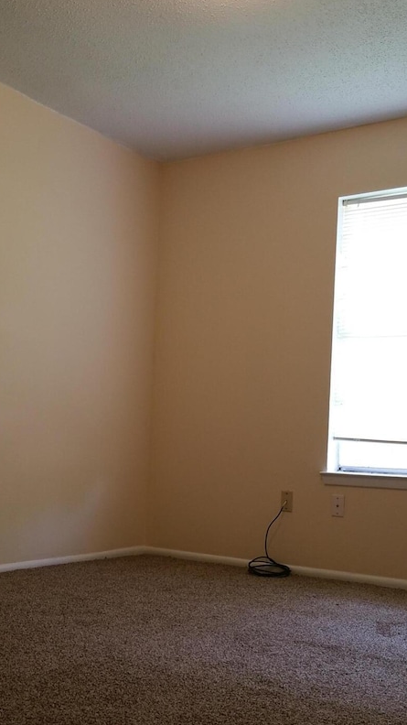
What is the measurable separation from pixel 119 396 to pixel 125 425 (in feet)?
0.60

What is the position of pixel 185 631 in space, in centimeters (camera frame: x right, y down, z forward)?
(-7, 96, 266)

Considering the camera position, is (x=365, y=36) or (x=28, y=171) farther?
(x=28, y=171)

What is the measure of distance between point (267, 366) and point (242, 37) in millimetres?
1741

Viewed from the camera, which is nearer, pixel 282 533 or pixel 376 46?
pixel 376 46

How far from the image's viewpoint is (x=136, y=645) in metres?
2.43

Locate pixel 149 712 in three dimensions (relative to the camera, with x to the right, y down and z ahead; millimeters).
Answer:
(-133, 863, 1813)

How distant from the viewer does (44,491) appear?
4002 mm

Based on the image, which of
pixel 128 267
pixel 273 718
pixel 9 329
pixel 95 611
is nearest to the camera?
pixel 273 718

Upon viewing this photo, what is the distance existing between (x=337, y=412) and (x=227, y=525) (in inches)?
36.7

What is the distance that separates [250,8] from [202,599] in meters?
2.46

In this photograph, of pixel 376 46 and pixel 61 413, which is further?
pixel 61 413

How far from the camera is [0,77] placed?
12.5 feet

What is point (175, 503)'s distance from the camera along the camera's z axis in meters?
4.60

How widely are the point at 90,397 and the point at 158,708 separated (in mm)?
2646

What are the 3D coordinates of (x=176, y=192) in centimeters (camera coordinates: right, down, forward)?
(-17, -107, 488)

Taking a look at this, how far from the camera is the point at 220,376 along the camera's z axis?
14.8 ft

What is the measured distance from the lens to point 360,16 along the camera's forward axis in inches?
125

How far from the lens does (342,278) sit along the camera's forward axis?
425 cm

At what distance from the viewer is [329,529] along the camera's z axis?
4025mm

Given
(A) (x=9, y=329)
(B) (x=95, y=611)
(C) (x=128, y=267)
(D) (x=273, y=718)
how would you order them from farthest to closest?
(C) (x=128, y=267) > (A) (x=9, y=329) > (B) (x=95, y=611) > (D) (x=273, y=718)

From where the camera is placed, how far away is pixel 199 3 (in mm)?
3115

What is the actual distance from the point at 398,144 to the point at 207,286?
4.40ft
